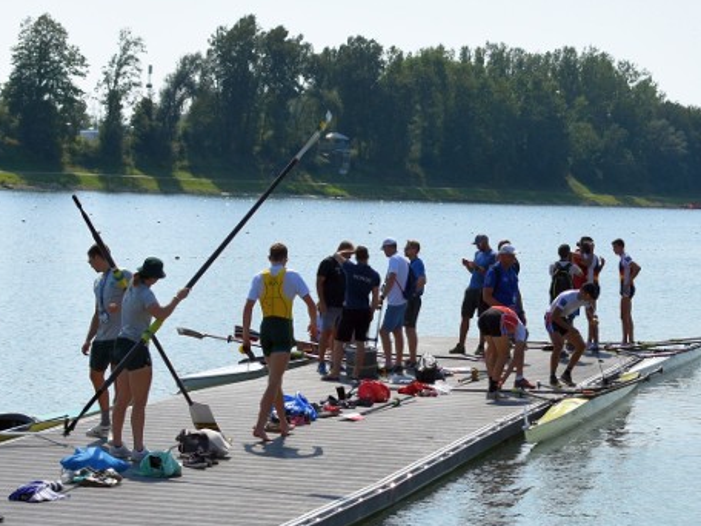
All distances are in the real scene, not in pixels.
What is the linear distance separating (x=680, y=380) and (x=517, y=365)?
779 cm

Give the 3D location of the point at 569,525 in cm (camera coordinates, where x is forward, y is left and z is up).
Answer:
(1662, -233, -280)

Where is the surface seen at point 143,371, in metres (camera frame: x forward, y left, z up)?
(14.91, 1.94, -1.02)

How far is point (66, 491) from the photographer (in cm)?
1410

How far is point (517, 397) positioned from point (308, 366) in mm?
3713

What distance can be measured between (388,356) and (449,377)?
1.02 meters

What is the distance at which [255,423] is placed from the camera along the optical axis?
59.0 feet

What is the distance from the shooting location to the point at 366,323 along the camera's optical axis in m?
21.3

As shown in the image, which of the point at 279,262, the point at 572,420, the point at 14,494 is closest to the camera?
the point at 14,494

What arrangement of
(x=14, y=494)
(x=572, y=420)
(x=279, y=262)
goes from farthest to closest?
(x=572, y=420)
(x=279, y=262)
(x=14, y=494)

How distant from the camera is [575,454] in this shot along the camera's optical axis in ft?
67.0

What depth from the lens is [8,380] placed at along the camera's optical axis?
1085 inches

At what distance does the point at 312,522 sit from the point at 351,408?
6092 millimetres

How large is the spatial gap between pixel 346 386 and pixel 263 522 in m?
8.37

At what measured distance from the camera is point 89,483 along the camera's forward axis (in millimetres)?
14343

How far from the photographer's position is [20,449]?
52.8 feet

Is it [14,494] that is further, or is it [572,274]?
[572,274]

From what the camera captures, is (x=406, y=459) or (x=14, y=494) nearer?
(x=14, y=494)

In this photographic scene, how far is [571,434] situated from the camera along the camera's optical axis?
21.4 meters

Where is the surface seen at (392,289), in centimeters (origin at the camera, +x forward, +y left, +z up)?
(2209, -59, -38)

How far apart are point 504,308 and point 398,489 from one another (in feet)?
19.1

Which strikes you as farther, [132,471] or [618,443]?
[618,443]

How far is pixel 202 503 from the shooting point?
13912 millimetres
